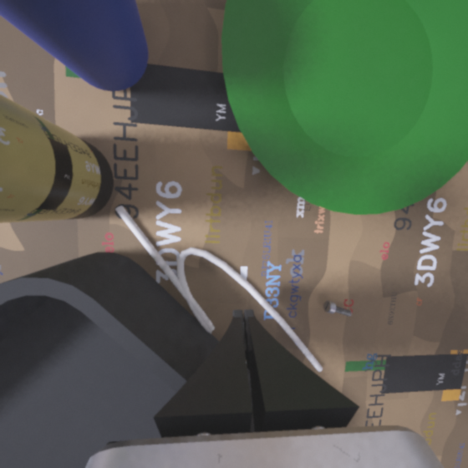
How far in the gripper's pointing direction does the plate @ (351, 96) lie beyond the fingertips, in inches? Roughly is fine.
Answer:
3in
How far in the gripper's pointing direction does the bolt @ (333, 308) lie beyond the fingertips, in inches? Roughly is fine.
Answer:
1in
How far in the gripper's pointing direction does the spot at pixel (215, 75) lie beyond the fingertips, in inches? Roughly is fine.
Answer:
3in
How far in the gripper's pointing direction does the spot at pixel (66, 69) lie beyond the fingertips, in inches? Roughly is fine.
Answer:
3in
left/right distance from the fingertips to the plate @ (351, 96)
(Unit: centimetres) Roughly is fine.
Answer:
Right 8cm
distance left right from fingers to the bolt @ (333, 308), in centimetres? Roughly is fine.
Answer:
Right 7cm
